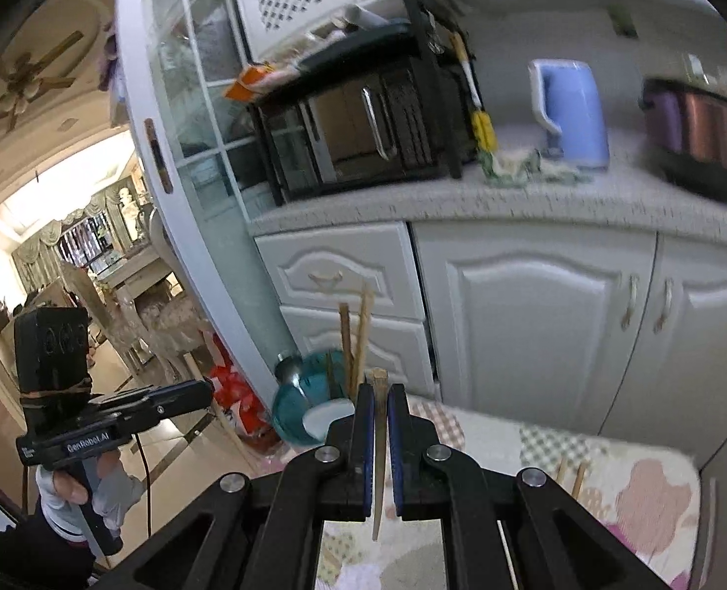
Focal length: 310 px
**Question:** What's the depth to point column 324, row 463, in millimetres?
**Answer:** 70

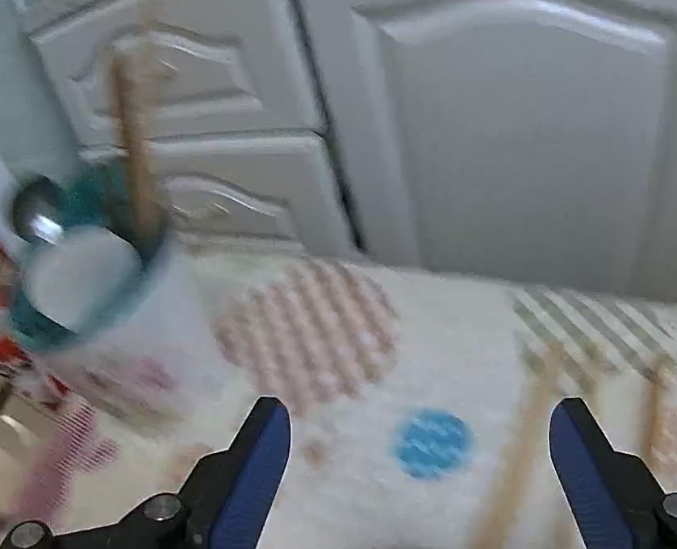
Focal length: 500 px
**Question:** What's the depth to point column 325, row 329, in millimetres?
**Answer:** 330

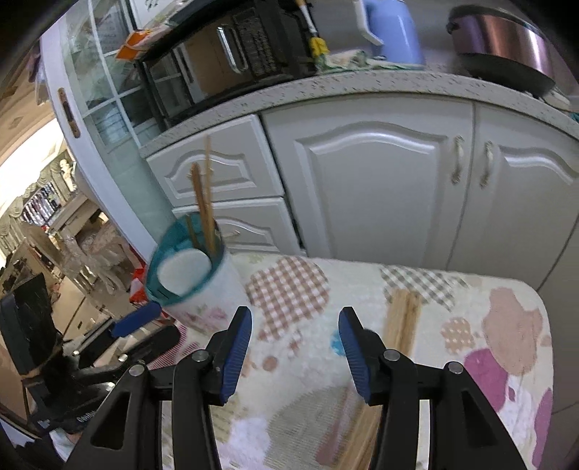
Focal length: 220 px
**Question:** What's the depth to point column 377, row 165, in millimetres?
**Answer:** 416

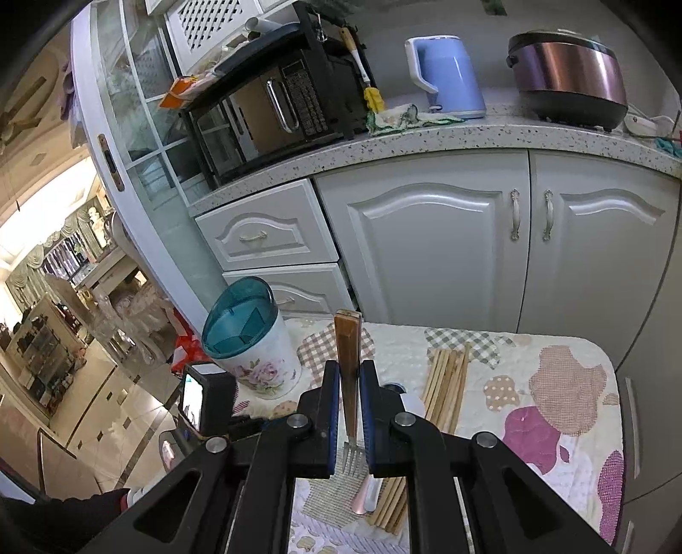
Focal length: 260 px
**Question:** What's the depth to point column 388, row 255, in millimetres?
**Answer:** 594

